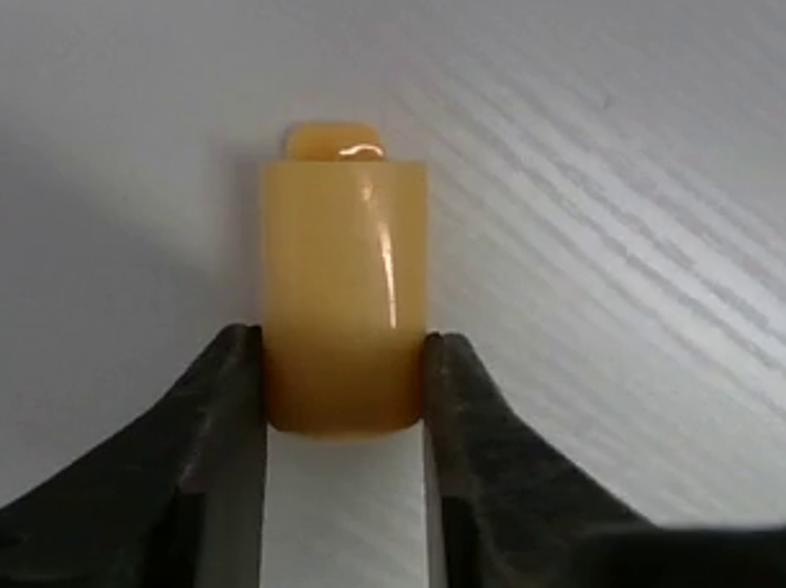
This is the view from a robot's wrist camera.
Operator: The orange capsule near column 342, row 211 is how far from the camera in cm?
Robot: 13.9
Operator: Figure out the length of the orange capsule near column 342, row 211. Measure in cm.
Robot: 4.5
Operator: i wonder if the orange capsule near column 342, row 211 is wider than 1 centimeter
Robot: yep
